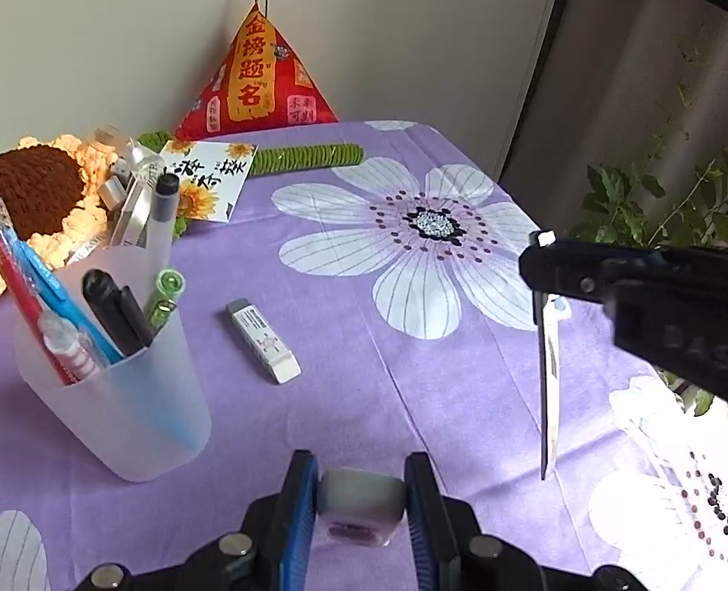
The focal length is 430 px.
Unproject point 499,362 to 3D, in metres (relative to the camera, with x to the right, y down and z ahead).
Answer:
(0.089, 0.042, 0.269)

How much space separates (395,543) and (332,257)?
20.6 cm

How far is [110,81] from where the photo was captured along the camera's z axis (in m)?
0.493

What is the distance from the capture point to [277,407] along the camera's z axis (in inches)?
8.94

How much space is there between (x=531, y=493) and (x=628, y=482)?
7.5cm

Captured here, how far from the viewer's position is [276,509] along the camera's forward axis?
0.088 m

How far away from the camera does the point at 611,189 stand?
49.8 cm

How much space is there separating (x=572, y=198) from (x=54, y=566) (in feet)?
3.198

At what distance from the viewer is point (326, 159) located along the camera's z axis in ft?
1.326

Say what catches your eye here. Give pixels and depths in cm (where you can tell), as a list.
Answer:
- purple flowered tablecloth [365,348]: 26.3 cm
- frosted pen cup [120,390]: 13.6 cm
- ruler [547,383]
- small white correction-tape case [362,495]: 10.0 cm

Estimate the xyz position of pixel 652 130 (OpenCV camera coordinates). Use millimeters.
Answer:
(507, -316, 598)

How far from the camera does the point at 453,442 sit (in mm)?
223

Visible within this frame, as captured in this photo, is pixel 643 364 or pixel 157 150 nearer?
pixel 643 364

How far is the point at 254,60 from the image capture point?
0.476 metres

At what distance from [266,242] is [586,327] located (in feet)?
0.846

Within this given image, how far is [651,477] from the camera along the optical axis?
0.215 metres

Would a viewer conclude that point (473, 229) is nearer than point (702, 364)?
No

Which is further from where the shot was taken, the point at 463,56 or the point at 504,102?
the point at 504,102
